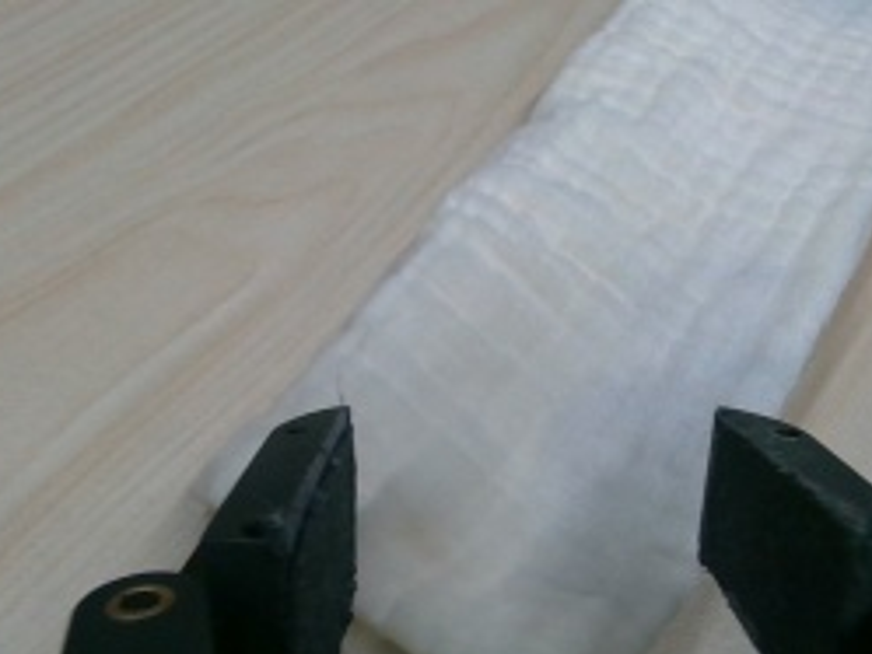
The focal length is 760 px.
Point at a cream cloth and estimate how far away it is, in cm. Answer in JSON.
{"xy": [607, 299], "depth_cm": 15.9}
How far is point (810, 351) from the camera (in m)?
0.15
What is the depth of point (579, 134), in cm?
18.2
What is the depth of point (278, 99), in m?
0.18
